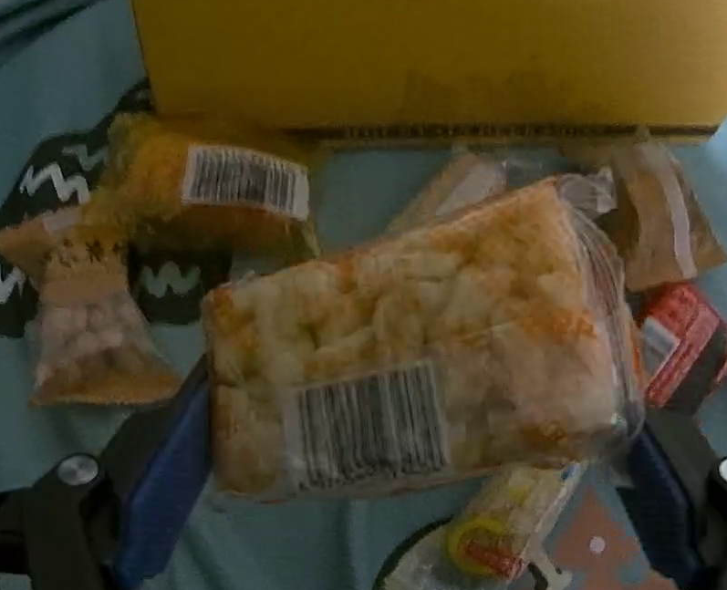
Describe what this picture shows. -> A gripper with dark blue pads holds a clear-wrapped food package with a barcode above a teal patterned cloth, with several other small packets and a yellow box around it.
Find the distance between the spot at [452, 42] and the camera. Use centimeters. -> about 21.8 centimeters
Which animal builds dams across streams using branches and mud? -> The beaver
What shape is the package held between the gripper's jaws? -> A rectangular block
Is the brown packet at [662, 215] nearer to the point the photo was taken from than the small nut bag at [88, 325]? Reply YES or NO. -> NO
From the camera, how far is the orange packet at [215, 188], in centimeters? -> about 21.3 centimeters
